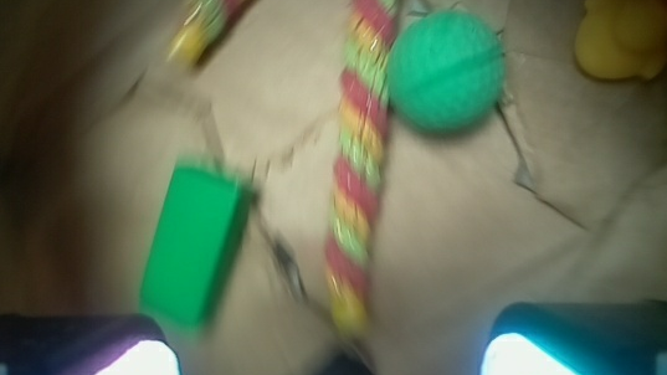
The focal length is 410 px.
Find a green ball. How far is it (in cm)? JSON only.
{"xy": [445, 72], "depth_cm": 12.6}
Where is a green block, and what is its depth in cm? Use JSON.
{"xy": [194, 246], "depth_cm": 16.5}
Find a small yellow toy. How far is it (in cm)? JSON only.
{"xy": [621, 31], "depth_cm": 13.3}
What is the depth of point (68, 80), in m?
0.175
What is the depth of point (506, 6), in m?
0.150
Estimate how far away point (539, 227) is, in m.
0.153
